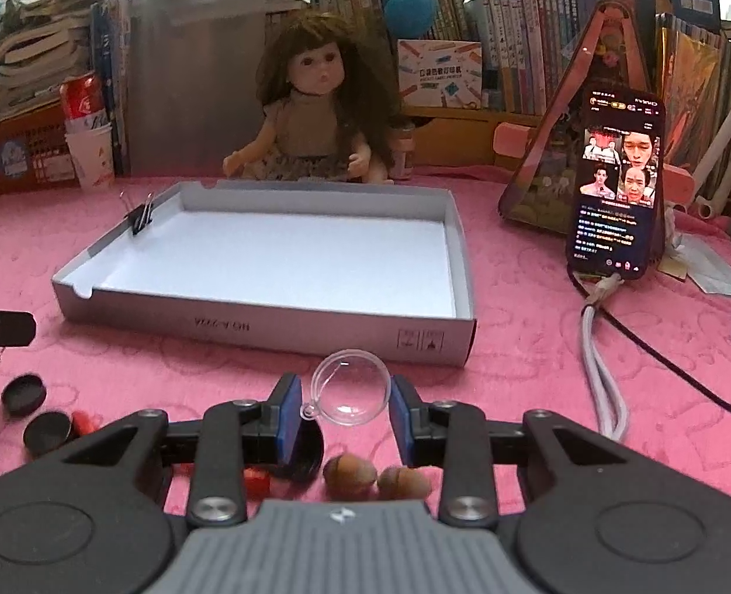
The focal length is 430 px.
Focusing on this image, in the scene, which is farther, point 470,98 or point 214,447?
point 470,98

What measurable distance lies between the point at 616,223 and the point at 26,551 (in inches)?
16.24

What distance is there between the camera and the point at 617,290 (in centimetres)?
33.7

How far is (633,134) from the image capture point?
31.2cm

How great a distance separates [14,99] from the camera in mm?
499

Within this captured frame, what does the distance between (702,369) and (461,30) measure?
547 mm

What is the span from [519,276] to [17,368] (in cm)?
40.1

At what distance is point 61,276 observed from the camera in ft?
0.90

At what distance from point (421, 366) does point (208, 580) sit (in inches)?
8.92

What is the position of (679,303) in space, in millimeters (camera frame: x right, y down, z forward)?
(284, 9, 319)

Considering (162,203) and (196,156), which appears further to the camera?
(196,156)

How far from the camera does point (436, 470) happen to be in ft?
0.65

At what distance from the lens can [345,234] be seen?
0.41 m

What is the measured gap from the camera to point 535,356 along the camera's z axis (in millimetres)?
268

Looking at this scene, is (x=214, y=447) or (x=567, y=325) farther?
(x=567, y=325)

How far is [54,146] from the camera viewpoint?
1.838ft

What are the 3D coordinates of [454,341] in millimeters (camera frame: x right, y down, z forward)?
(52, 26, 250)
